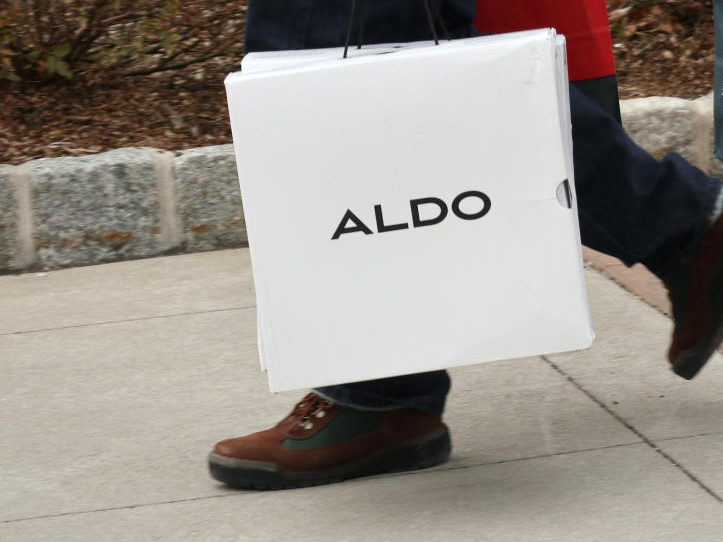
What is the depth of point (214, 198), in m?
8.219
